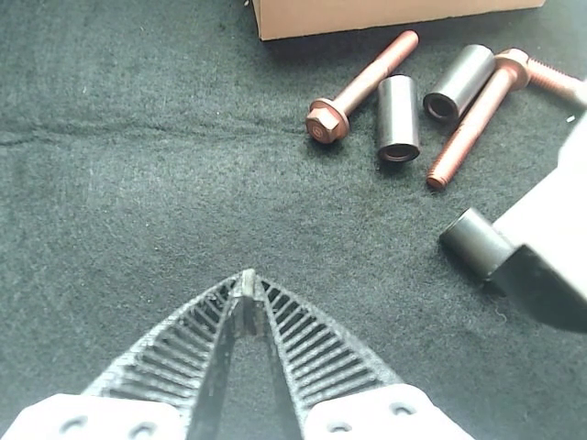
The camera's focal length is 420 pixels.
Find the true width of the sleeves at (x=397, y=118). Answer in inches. Close to 0.6 in.
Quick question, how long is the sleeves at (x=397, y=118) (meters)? It's about 0.036 m long.
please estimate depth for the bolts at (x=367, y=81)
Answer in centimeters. Around 17.8 cm.
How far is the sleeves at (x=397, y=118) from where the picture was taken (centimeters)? It's roughly 16.8 cm from the lens.
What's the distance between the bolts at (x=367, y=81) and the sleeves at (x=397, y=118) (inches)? The distance is about 0.9 in.
